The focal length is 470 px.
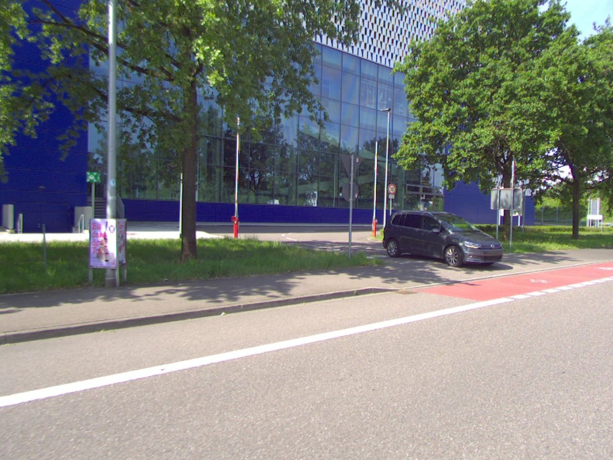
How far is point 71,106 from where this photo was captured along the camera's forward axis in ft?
47.9

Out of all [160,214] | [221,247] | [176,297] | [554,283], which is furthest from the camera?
[160,214]

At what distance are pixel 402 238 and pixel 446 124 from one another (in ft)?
34.0

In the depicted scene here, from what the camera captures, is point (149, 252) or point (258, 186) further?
point (258, 186)

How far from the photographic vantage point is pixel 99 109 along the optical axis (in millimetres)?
15154

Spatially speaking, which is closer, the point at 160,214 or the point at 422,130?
the point at 422,130

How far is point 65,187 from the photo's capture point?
24.5m

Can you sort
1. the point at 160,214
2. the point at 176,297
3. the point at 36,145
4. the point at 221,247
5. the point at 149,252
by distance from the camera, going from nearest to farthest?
1. the point at 176,297
2. the point at 149,252
3. the point at 221,247
4. the point at 36,145
5. the point at 160,214

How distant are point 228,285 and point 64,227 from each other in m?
18.9

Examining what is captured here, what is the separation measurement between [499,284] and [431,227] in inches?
202

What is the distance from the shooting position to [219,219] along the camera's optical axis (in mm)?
38200

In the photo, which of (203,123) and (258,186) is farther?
(258,186)

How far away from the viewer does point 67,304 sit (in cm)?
728

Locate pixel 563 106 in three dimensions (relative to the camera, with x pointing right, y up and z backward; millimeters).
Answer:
(12598, 5838, -22597)

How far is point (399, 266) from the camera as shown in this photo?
1348cm

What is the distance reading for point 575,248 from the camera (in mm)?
22400

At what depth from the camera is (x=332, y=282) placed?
1017 cm

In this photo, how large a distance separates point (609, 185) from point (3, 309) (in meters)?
44.4

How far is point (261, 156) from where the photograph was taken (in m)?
64.5

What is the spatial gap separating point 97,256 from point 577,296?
9.55 meters

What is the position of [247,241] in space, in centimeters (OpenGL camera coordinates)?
(-256, -47, -2037)

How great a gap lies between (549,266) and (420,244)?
431 cm

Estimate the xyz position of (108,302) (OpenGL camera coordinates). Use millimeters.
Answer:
(-3161, -1110, -7512)
